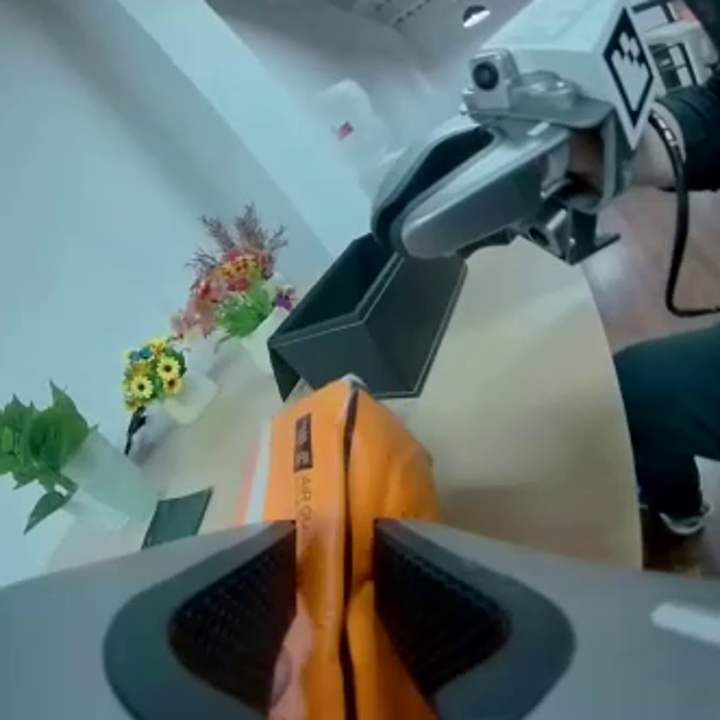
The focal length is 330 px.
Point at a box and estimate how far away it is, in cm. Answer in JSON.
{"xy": [375, 316], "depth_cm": 24.5}
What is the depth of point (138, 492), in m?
0.418
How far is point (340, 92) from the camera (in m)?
1.342
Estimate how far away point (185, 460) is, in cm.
47.5
